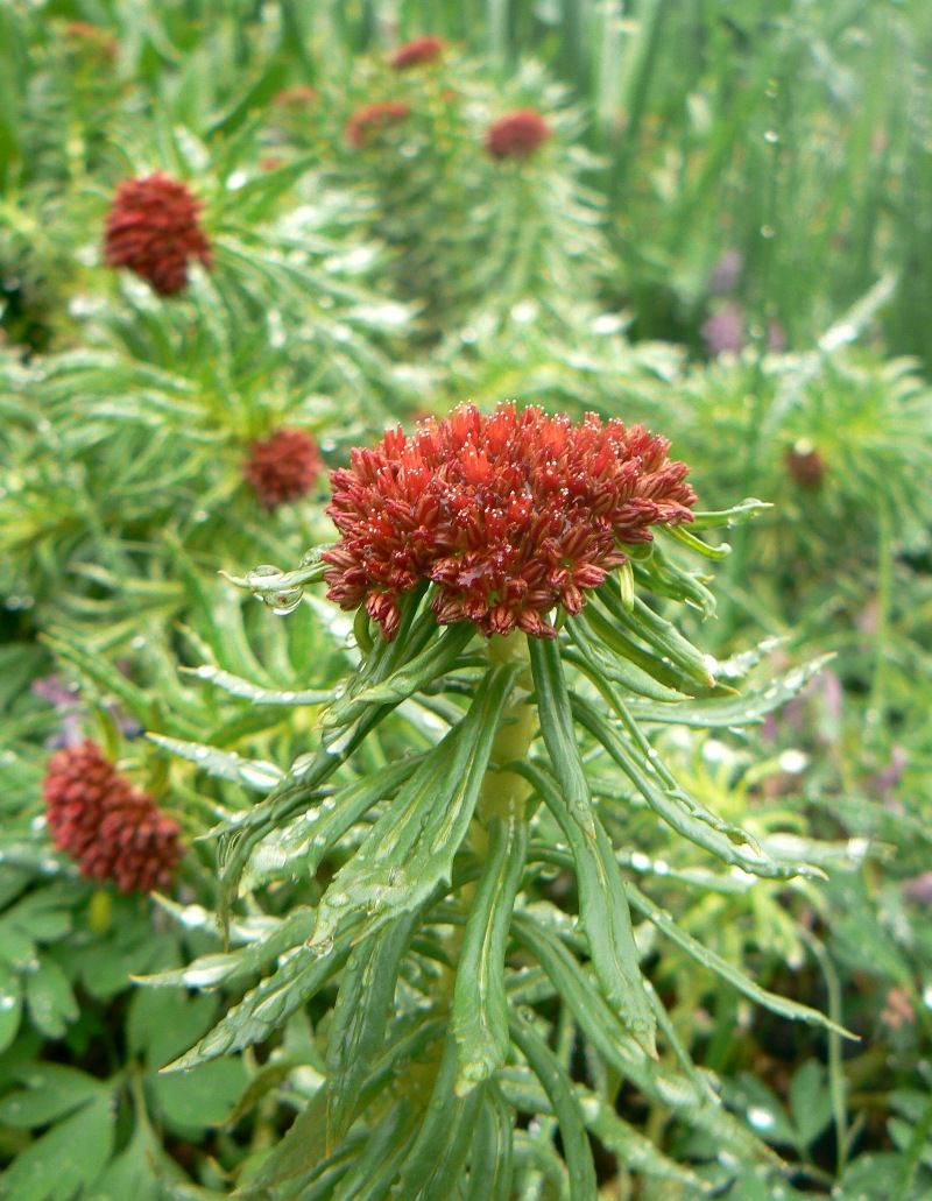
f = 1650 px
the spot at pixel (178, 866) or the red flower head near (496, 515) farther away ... the spot at pixel (178, 866)
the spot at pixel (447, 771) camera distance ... 25.9 cm
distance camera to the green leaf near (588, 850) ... 25.9 cm
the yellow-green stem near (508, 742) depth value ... 28.3 cm
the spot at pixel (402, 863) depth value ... 24.5 cm
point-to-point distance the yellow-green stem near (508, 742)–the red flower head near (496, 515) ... 5.1 cm
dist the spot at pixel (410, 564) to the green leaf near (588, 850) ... 5.3 cm
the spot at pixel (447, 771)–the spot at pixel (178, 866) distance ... 13.6 cm
